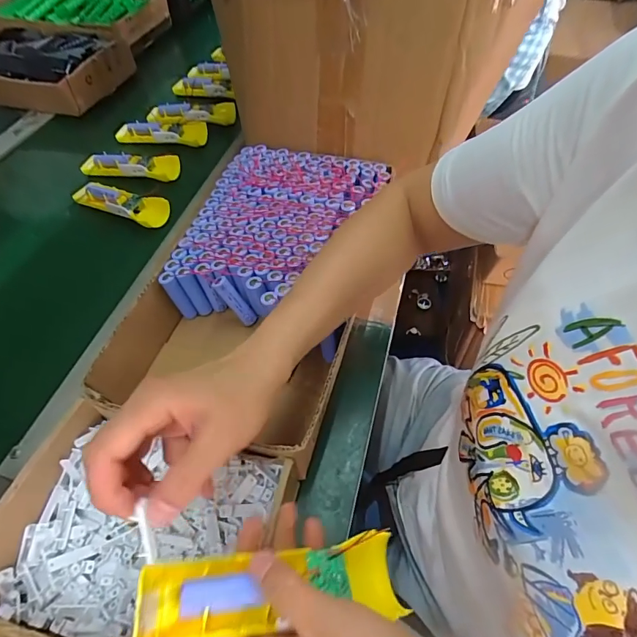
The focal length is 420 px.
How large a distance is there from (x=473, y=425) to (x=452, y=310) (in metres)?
1.183

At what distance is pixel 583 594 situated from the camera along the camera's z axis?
0.192 m

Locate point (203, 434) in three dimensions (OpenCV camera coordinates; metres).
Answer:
(-0.070, 0.071, 0.254)

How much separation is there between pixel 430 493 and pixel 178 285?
35.2 cm

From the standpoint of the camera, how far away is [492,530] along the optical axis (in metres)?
0.253

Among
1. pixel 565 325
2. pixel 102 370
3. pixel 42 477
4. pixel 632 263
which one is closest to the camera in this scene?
pixel 632 263

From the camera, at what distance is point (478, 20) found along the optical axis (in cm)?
44.6

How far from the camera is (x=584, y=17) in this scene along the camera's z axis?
4.524 feet

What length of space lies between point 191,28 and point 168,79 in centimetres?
23.2

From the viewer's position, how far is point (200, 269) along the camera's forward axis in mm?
465

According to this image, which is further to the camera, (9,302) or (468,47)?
(9,302)

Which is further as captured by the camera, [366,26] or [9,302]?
[9,302]

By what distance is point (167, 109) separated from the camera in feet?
2.431

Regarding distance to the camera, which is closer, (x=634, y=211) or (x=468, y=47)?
(x=634, y=211)

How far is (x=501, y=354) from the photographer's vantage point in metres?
0.264

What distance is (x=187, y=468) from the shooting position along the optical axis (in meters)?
0.245

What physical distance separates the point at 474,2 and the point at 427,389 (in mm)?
461

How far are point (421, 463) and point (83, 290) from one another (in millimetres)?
559

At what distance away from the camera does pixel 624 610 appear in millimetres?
178

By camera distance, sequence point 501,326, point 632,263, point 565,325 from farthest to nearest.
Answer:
point 501,326
point 565,325
point 632,263

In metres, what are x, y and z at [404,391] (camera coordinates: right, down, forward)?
(0.126, 0.107, 0.613)

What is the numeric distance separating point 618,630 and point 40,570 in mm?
388

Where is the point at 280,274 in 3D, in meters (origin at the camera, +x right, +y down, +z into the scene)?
(-0.042, -0.049, 0.460)
